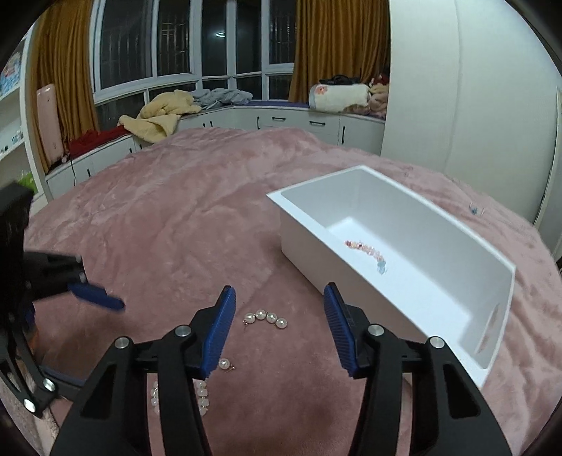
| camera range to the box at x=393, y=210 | 29.1 centimetres |
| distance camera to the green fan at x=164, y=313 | not in the image |
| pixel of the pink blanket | x=183, y=218 |
